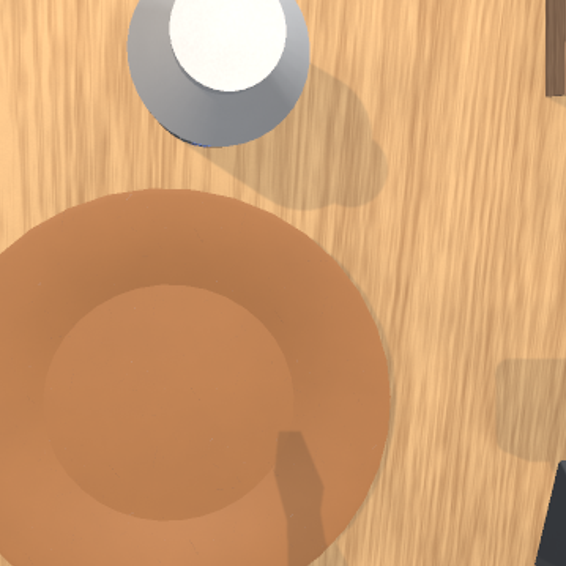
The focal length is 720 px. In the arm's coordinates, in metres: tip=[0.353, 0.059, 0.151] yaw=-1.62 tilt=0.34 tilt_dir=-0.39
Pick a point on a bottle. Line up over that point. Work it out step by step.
Bottle: at (218, 62)
Going straight down, the gripper lands at: (192, 271)
Offset right in the image ≈ 0.008 m
Offset up in the image ≈ 0.077 m
Image right, in the arm's axes = (cos(yaw), sin(yaw)) = (cos(-1.62), sin(-1.62)) = (-0.049, -0.999)
Image up, in the arm's axes = (-sin(yaw), cos(yaw)) = (0.999, -0.049)
Move = offset right × image right + offset up × image up = 0.008 × (-0.049, -0.999) + 0.077 × (0.999, -0.049) = (0.077, -0.012) m
Target = tip + move = (0.353, 0.059) + (0.077, -0.012) = (0.430, 0.047) m
Length of the move = √(0.077² + (-0.012)²) = 0.078 m
Already lined up (within 0.02 m)? 0.078 ≥ 0.02, so no
